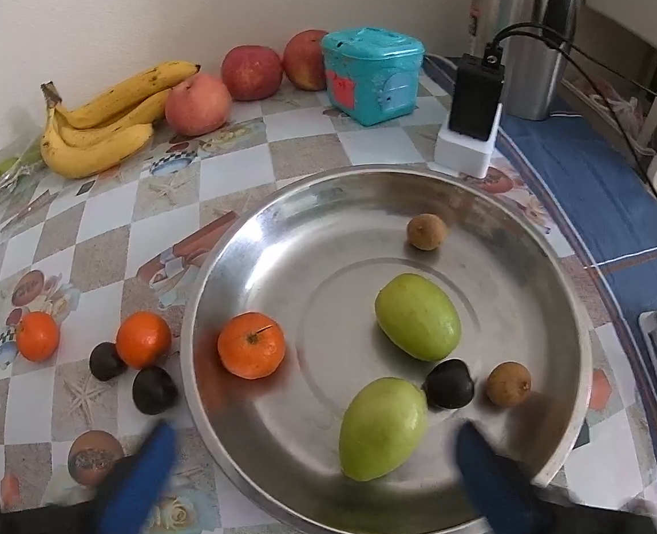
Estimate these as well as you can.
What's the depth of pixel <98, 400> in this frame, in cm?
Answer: 18.8 centimeters, roughly.
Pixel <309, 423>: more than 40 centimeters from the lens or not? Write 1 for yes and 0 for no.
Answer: 0
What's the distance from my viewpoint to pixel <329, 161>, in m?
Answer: Somewhere near 0.300 meters.
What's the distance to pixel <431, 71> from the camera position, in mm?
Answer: Close to 417 millimeters.
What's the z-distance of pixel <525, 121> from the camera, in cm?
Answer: About 34.9 centimeters.
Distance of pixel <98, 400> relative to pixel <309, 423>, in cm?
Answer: Roughly 14.7 centimeters.
